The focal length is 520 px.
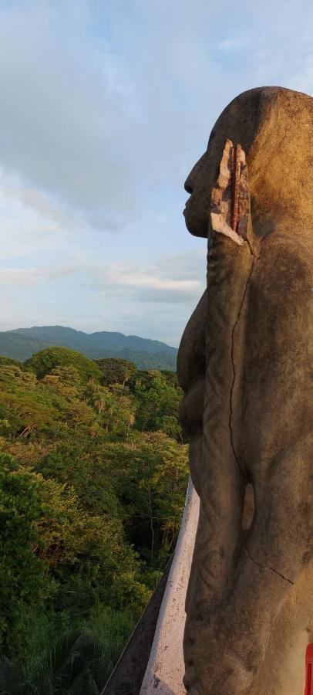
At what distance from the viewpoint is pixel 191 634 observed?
1.85 metres

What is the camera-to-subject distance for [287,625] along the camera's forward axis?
6.01 ft

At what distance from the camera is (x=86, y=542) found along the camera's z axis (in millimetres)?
14914

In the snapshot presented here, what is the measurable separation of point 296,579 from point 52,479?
51.1 ft

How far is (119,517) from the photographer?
59.1ft

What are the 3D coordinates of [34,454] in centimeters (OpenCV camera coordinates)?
(-461, 403, 1948)

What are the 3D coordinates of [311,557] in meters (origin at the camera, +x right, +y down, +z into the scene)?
(0.54, 0.72, 1.78)

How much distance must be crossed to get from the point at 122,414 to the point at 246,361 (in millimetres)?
30895

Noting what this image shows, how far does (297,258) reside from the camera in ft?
6.10

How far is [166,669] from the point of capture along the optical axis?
120 inches

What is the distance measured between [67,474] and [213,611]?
53.7 ft

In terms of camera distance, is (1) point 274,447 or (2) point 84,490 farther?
(2) point 84,490

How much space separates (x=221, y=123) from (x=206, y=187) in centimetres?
30

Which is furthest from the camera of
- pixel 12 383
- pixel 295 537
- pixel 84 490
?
pixel 12 383

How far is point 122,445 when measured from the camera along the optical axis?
2217 cm

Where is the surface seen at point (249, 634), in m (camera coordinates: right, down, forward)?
(0.31, 0.96, 1.72)

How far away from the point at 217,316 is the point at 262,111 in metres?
0.88

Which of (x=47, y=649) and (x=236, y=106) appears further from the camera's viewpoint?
(x=47, y=649)

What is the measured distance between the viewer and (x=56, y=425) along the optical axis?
1017 inches

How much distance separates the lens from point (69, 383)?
1507 inches

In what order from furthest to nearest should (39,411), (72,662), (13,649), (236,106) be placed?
(39,411) → (13,649) → (72,662) → (236,106)

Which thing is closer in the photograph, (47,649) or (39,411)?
(47,649)

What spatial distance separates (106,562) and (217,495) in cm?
1396
